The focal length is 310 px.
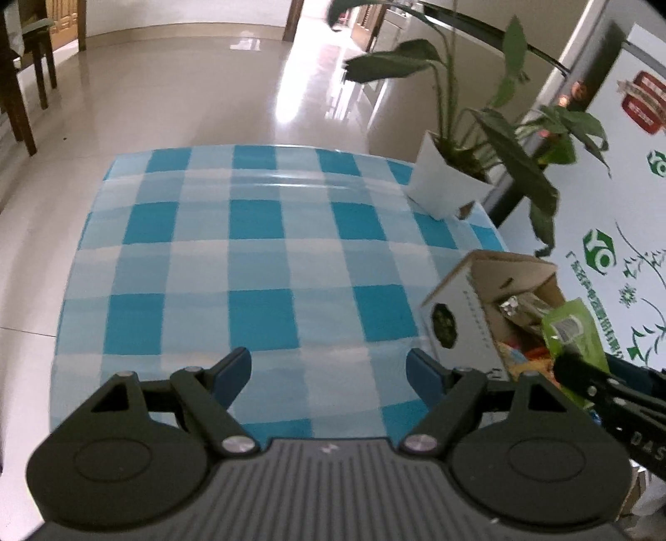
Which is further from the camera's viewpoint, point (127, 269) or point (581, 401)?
point (127, 269)

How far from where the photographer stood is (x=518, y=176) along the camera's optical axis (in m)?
0.181

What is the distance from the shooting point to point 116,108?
34.15 inches

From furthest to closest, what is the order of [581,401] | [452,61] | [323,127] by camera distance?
[323,127] > [452,61] > [581,401]

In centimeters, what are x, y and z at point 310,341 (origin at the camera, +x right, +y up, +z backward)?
(-1.7, -5.1, -24.5)

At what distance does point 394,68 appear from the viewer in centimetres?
21.4

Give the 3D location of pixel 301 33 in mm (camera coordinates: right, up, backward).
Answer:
(-259, 2128, -2047)

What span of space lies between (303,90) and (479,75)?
1069mm

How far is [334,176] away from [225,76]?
1298mm

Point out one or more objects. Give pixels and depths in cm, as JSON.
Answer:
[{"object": "box", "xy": [458, 316], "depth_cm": 24.4}, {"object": "blue checked tablecloth", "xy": [249, 257], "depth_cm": 27.5}, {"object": "green packet", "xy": [576, 328], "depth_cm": 15.2}]

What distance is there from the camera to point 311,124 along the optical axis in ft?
3.553

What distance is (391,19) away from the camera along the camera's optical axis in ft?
3.256

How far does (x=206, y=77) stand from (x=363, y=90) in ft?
2.670

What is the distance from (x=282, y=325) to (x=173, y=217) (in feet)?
0.518

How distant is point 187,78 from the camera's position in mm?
1125

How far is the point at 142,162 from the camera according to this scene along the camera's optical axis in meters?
0.312

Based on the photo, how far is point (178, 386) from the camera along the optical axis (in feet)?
0.269

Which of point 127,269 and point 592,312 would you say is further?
point 592,312
